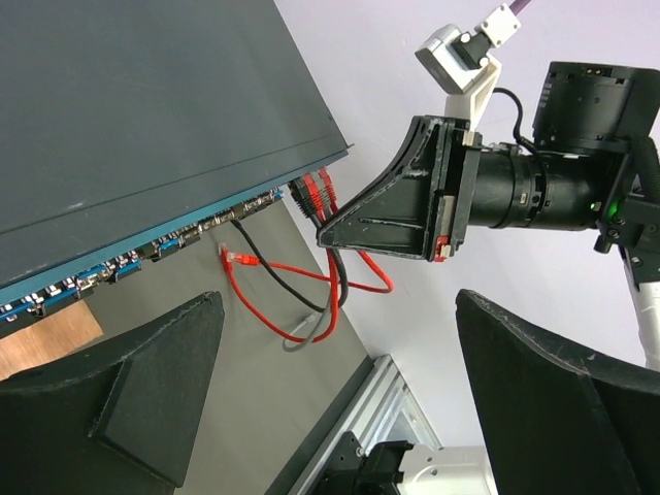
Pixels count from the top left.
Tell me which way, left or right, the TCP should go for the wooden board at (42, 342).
Left
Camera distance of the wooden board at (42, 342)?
~372 mm
